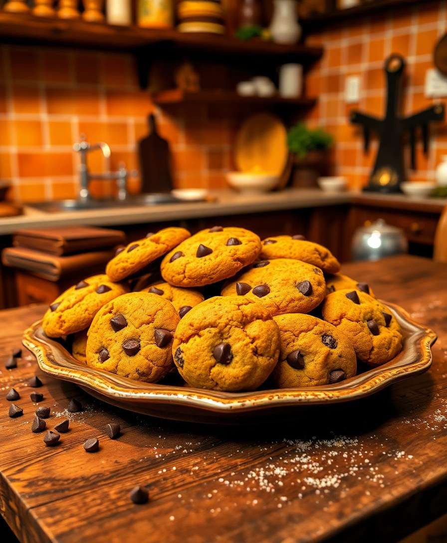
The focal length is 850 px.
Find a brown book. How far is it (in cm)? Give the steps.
Pixel: (68, 239)
Endpoints: (13, 240), (124, 238)
Apparent size = √((124 − 13)² + (240 − 238)²) = 111 px
True size ≈ 17.9 cm
Distance = focal length × true size ÷ apparent size = 850 × 17.9 ÷ 111 = 137.1 cm
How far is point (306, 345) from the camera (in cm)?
74.8
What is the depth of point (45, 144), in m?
1.944
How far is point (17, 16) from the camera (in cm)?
165.7
